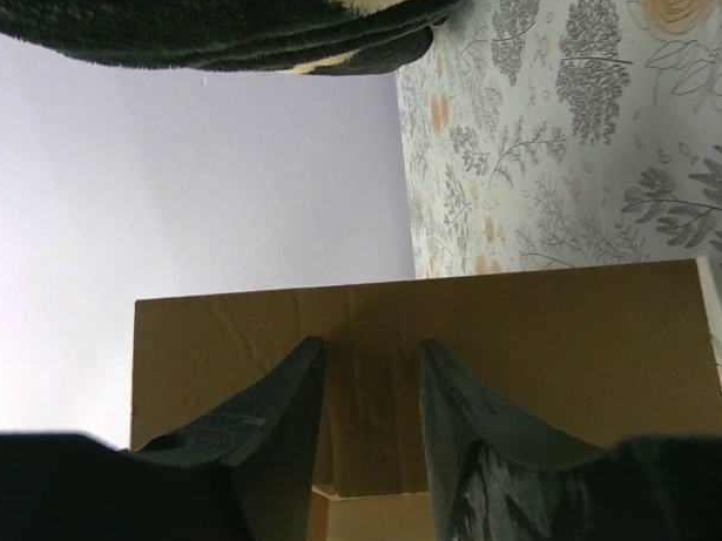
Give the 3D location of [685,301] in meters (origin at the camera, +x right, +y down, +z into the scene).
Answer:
(0.099, 0.009, 0.151)

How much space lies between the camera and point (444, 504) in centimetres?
9.8

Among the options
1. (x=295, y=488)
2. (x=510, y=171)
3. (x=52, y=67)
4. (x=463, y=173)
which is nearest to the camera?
(x=295, y=488)

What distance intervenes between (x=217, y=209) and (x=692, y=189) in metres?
0.736

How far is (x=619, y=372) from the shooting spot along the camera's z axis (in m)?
0.146

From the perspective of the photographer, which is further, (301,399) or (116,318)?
(116,318)

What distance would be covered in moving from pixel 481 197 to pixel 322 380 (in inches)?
11.34

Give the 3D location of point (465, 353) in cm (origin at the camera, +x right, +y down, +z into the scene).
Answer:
(3.1, 2.5, 14.9)

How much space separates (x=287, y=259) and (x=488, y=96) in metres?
0.560

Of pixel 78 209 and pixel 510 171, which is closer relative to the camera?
pixel 510 171

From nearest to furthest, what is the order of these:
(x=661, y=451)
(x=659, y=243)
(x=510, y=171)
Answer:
1. (x=661, y=451)
2. (x=659, y=243)
3. (x=510, y=171)

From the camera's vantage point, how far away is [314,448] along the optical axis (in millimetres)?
123

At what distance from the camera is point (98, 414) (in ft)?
3.032

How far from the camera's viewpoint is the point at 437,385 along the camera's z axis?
0.105 metres

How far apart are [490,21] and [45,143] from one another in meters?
0.699

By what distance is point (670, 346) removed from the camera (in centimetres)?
14.7

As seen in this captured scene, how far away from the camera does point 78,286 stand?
0.836 m

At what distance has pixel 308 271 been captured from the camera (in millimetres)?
860

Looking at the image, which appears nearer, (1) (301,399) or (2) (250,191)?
(1) (301,399)

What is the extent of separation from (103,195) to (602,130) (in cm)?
76.6

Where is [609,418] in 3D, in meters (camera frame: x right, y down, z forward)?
(0.072, 0.043, 0.143)

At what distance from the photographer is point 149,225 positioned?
810mm

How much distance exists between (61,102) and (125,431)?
57.6 centimetres
